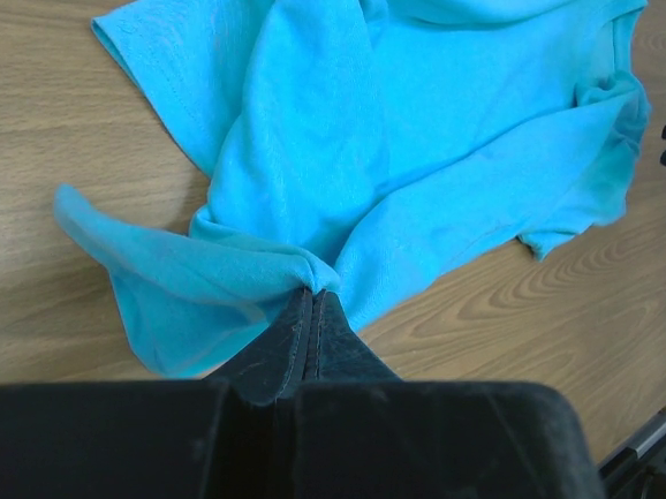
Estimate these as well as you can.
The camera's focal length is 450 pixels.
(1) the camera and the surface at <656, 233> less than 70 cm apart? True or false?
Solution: True
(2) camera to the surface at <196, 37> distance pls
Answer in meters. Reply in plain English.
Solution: The distance from the camera to the surface at <196, 37> is 0.222 m.
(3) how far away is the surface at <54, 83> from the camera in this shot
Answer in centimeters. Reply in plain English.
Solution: In this image, the depth of the surface at <54, 83> is roughly 19.1 cm.
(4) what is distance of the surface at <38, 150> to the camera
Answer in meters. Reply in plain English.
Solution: The z-distance from the camera to the surface at <38, 150> is 0.187 m.
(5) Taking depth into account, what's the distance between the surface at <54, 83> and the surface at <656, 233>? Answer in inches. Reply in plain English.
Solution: The straight-line distance between the surface at <54, 83> and the surface at <656, 233> is 22.6 in.
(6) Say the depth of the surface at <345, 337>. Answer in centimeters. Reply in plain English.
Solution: The surface at <345, 337> has a depth from the camera of 10.0 cm.
